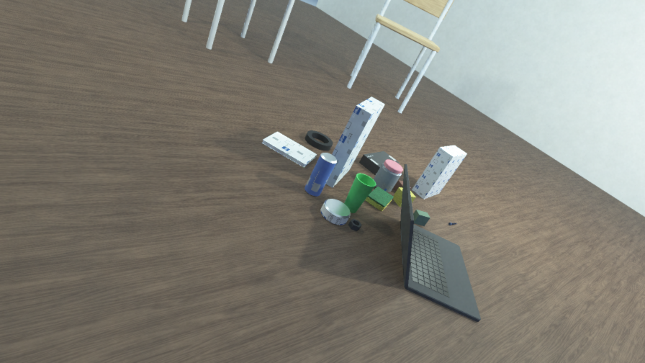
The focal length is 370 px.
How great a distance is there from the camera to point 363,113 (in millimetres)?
1100

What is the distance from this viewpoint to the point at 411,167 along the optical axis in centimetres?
169.7

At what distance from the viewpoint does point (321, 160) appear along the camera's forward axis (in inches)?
42.25

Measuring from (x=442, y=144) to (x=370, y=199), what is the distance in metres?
1.204

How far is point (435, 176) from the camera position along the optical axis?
1.414m

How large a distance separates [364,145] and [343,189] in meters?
0.480

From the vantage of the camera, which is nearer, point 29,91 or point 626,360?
point 29,91

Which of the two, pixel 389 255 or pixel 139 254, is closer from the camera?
pixel 139 254

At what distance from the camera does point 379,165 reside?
4.752ft

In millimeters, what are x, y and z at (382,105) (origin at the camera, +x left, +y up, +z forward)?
(-202, 255, 1232)

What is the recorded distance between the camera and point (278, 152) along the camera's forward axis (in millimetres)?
1269

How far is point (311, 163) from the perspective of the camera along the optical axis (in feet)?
4.281

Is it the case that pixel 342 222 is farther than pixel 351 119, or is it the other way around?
pixel 351 119

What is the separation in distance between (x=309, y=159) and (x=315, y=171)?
210 mm

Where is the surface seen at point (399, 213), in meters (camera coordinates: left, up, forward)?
(-0.266, -0.111, 1.274)

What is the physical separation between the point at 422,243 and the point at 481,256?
0.910 ft

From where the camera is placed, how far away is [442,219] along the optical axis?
138.1 centimetres
